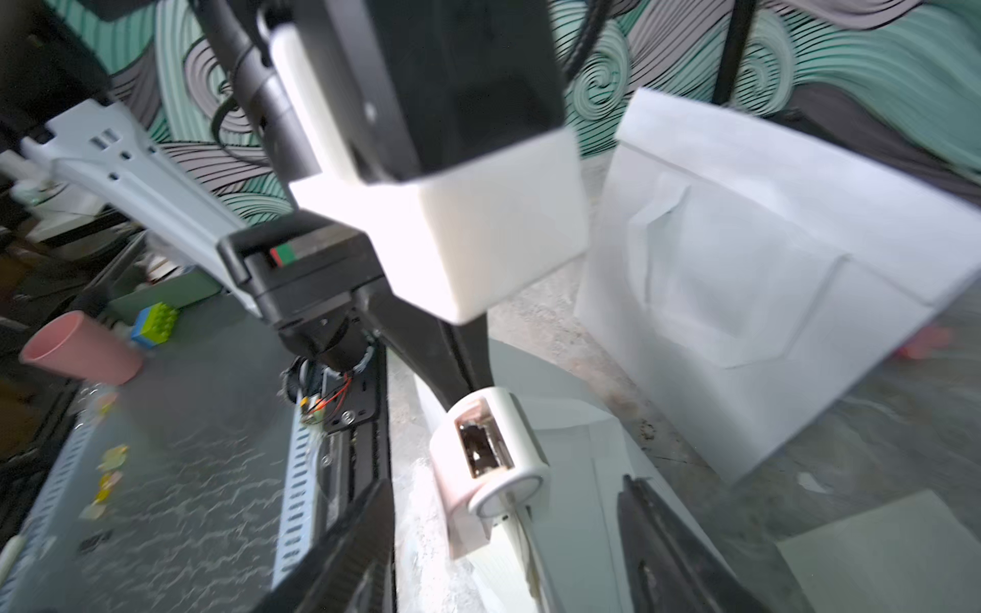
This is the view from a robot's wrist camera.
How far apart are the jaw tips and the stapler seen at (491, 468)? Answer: About 0.4 in.
